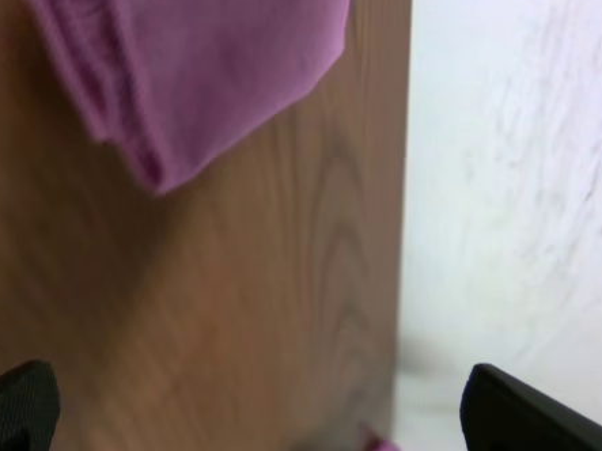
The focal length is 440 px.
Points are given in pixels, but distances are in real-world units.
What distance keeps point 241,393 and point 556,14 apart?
1.214 feet

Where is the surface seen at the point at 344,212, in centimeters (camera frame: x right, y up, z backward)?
(3.7, 1.1, -39.1)

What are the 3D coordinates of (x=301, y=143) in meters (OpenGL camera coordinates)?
(-0.001, 0.056, -0.306)

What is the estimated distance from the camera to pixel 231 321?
0.328 m

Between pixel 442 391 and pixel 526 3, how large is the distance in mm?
548

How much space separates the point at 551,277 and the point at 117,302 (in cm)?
39.5

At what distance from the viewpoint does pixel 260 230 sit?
1.015ft

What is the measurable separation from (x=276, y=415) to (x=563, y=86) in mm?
386

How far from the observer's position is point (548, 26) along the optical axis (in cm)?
31.6

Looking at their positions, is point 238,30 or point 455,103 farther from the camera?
point 455,103

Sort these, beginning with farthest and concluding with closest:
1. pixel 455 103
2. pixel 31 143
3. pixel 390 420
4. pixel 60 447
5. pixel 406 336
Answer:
pixel 390 420 > pixel 406 336 > pixel 455 103 > pixel 60 447 > pixel 31 143

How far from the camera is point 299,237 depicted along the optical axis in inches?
13.86

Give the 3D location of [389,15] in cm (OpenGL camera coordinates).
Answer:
(6.2, 15.1, -32.5)

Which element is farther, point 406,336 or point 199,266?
point 406,336

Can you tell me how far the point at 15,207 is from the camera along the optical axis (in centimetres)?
17.4

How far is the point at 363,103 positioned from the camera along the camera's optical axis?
0.345m

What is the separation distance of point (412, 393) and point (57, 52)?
745mm

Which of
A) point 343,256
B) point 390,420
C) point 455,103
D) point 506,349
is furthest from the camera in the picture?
point 390,420

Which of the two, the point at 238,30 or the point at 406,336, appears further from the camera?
the point at 406,336

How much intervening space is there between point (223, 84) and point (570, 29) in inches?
10.21

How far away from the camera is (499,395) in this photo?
8.5cm

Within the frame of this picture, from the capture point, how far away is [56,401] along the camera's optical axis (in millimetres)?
90

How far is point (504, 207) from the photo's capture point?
0.424m
